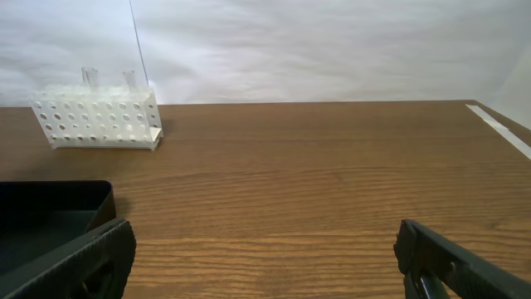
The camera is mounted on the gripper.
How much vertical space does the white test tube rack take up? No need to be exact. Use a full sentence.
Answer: The white test tube rack stands 0.09 metres high.
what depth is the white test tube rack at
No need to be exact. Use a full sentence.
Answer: Along the camera's viewing axis, the white test tube rack is 0.43 metres out.
